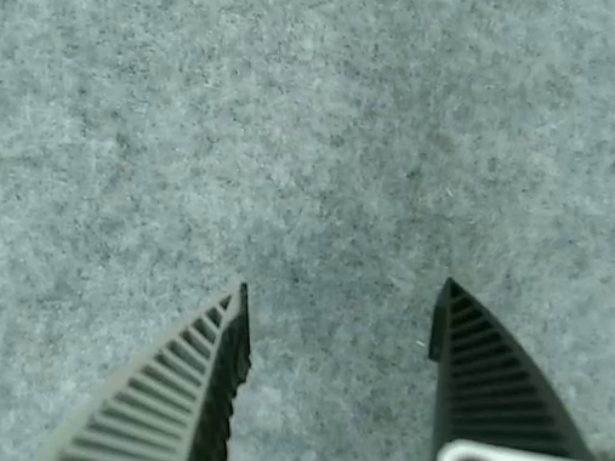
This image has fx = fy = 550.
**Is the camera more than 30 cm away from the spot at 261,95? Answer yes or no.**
no

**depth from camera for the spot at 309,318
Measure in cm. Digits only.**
15.9

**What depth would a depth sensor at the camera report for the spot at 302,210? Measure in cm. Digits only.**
16.1

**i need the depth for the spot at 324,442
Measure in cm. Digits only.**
15.7

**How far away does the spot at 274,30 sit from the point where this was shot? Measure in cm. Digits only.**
16.5

